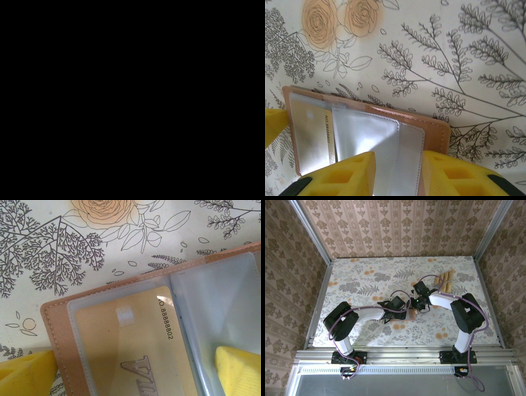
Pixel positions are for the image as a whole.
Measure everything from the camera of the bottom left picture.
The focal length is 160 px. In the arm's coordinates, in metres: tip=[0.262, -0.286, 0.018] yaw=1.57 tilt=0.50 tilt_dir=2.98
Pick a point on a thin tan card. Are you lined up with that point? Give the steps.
Thin tan card: pixel (134, 347)
Going straight down, the gripper lands at: (134, 356)
Offset right in the picture ≈ -0.001 m
Offset up in the picture ≈ 0.007 m
Picture right, in the arm's axes = (cos(yaw), sin(yaw)) = (cos(1.57), sin(1.57)) = (0.001, 1.000)
Picture up, in the arm's axes = (-sin(yaw), cos(yaw)) = (-1.000, 0.001)
Move = offset right × picture right + offset up × picture up = -0.001 × (0.001, 1.000) + 0.007 × (-1.000, 0.001) = (-0.007, -0.001) m
Target = tip + move = (0.262, -0.286) + (-0.007, -0.001) = (0.255, -0.287) m
Distance to move = √((-0.007)² + (-0.001)²) = 0.007 m
Lined up (within 0.02 m)? 0.007 < 0.02, so yes
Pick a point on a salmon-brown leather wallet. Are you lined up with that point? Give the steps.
Salmon-brown leather wallet: pixel (61, 339)
Going straight down, the gripper lands at: (134, 356)
Offset right in the picture ≈ -0.041 m
Offset up in the picture ≈ 0.012 m
Picture right, in the arm's axes = (cos(yaw), sin(yaw)) = (cos(1.57), sin(1.57)) = (0.001, 1.000)
Picture up, in the arm's axes = (-sin(yaw), cos(yaw)) = (-1.000, 0.001)
Move = offset right × picture right + offset up × picture up = -0.041 × (0.001, 1.000) + 0.012 × (-1.000, 0.001) = (-0.012, -0.041) m
Target = tip + move = (0.262, -0.286) + (-0.012, -0.041) = (0.250, -0.327) m
Distance to move = √((-0.012)² + (-0.041)²) = 0.043 m
Lined up (within 0.02 m)? 0.043 ≥ 0.02, so no
